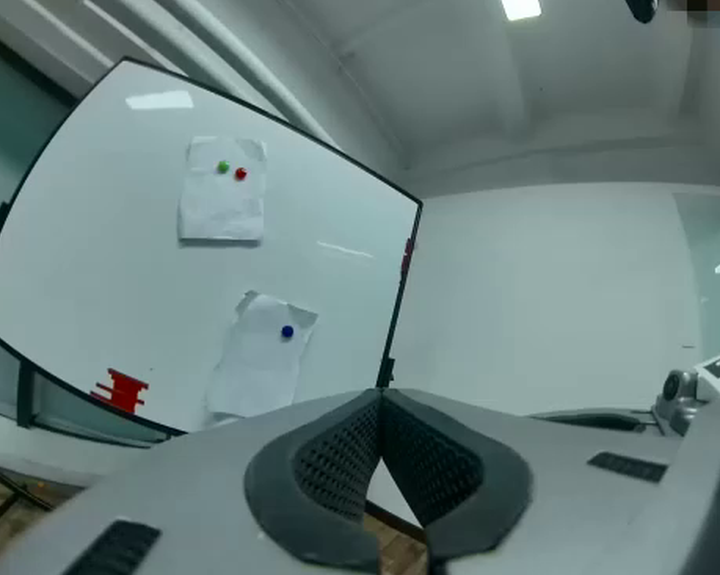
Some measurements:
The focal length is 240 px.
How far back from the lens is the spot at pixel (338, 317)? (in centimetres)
about 64.7 centimeters
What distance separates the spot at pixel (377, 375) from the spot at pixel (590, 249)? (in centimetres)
about 145.5 centimeters
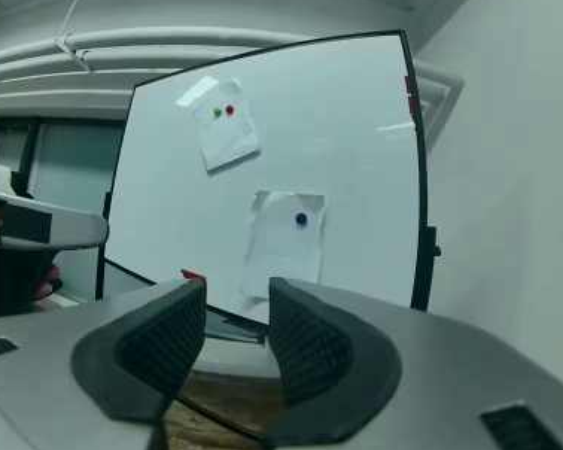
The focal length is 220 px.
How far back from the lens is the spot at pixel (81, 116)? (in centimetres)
about 138.4 centimeters
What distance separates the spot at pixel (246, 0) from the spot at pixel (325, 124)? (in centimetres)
about 171.8 centimeters
